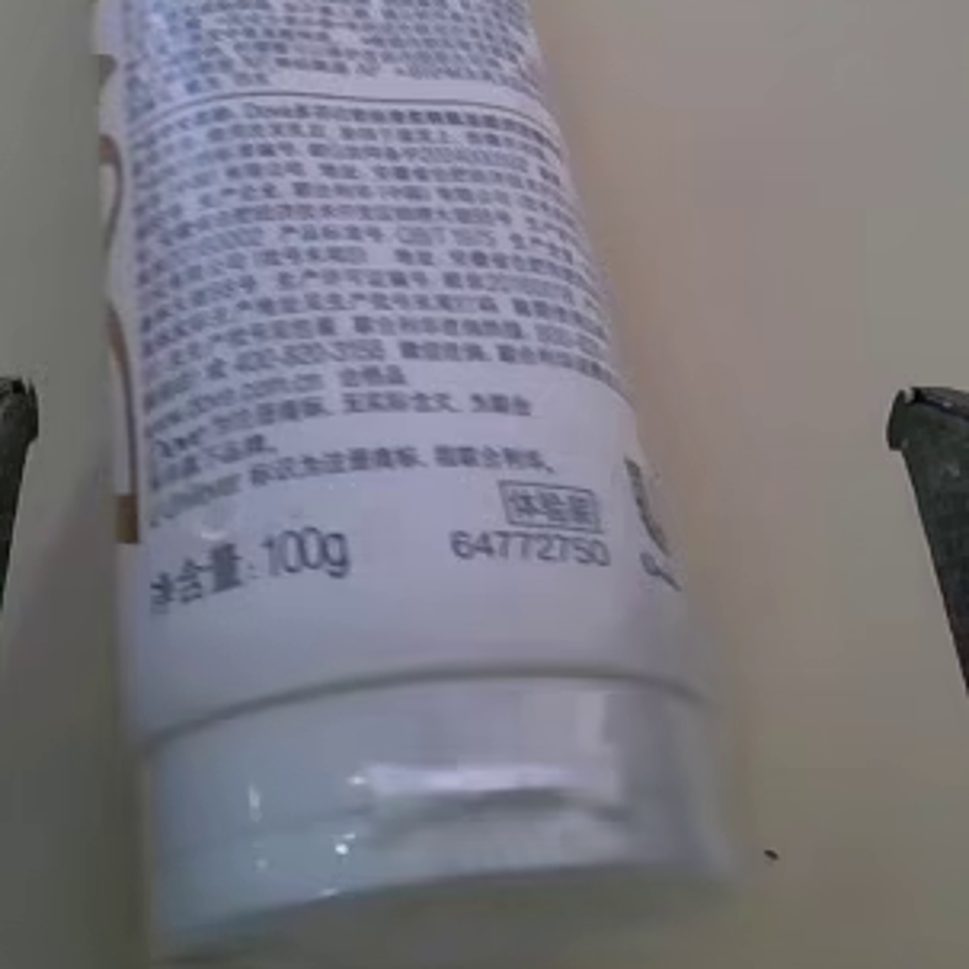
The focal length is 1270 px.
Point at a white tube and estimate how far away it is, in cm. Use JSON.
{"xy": [350, 318], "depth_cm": 10.0}
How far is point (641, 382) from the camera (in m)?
0.126
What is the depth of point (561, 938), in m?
0.089
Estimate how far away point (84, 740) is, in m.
0.097
